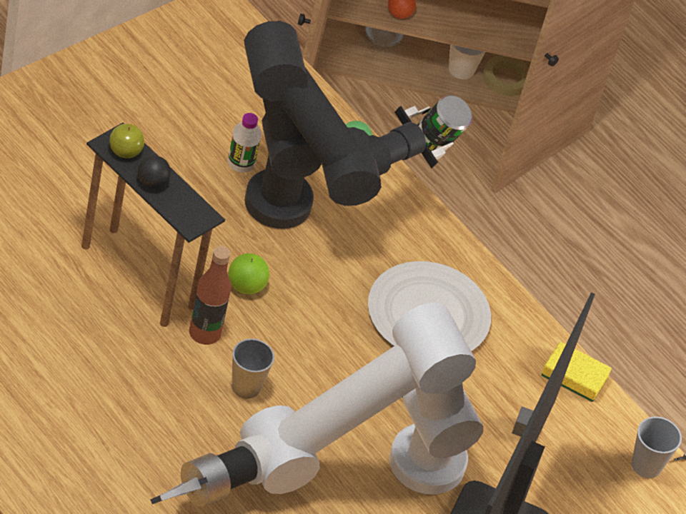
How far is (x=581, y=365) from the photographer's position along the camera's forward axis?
5.34 meters

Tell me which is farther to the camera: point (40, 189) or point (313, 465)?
point (40, 189)

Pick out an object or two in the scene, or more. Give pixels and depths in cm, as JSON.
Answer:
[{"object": "cup", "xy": [654, 446], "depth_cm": 525.2}, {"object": "bottle", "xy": [211, 300], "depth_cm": 516.2}]

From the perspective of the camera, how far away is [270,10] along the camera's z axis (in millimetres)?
6953

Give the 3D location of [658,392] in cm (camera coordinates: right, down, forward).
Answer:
(70.4, 30.4, 639.0)

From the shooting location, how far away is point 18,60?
6509 mm

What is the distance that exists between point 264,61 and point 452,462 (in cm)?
79.5

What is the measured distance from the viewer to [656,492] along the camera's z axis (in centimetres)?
521.7

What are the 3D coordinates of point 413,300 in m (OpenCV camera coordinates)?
(0.133, 0.082, 5.407)

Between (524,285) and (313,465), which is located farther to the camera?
(524,285)

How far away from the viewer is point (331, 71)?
684.5 centimetres

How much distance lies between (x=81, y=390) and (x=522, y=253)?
5.592 feet

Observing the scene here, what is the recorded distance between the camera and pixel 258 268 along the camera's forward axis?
531.0 cm

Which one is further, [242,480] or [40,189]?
[40,189]

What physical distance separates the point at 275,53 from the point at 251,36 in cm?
7.4

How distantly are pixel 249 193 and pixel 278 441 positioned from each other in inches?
25.90

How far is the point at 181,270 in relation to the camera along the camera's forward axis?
5.36 meters

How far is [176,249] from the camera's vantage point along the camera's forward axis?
16.741 ft
